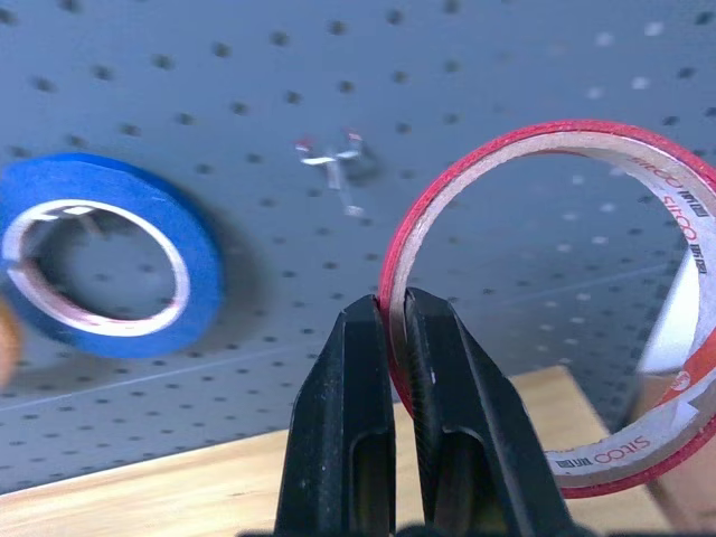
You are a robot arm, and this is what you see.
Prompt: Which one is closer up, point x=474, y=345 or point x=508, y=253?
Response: point x=474, y=345

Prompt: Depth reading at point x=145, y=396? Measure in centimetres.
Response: about 30.1 cm

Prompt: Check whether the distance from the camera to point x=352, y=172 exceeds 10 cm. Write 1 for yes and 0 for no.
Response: 1

